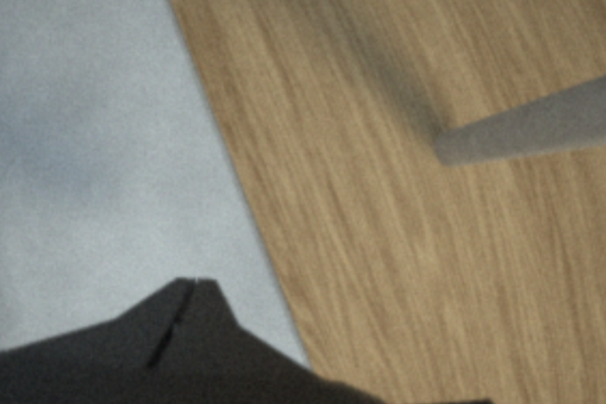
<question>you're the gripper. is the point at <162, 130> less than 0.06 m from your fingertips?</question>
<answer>no</answer>
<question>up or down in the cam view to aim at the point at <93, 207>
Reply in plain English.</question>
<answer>Move up in the image.</answer>
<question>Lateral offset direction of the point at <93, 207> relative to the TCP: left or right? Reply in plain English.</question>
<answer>That's left.</answer>
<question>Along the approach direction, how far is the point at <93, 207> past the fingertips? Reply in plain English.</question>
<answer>Around 0.077 m forward.</answer>
